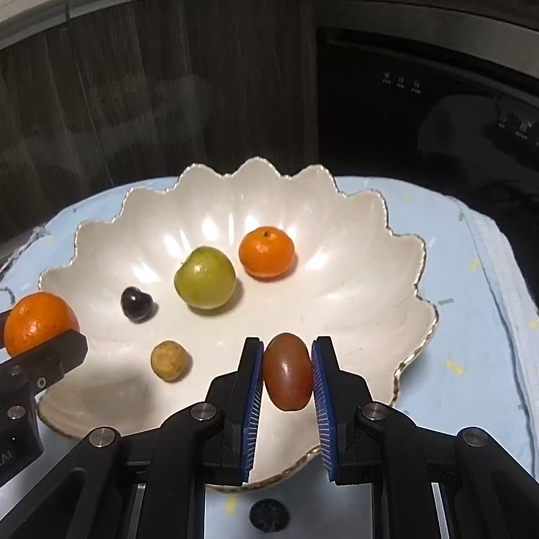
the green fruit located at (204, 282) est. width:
4.4 cm
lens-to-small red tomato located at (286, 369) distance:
10.5 cm
